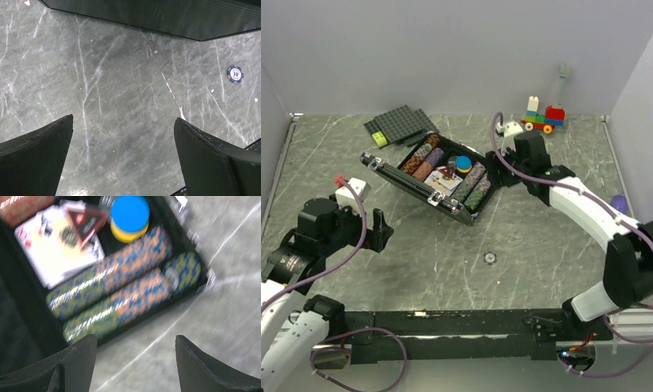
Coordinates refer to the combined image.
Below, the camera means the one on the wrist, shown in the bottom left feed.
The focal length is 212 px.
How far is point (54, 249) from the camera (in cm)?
26.9
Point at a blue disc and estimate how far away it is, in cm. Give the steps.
Position in the image: (129, 212)
Edge pixels: (110, 214), (149, 214)
Span in pixels = 149 − 110 = 39 px
Actual span ≈ 5.0 cm
Distance from the camera = focal length × actual span ÷ span in pixels = 212 × 5.0 ÷ 39 = 27.2 cm
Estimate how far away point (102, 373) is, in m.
0.293
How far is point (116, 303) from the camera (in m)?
0.250
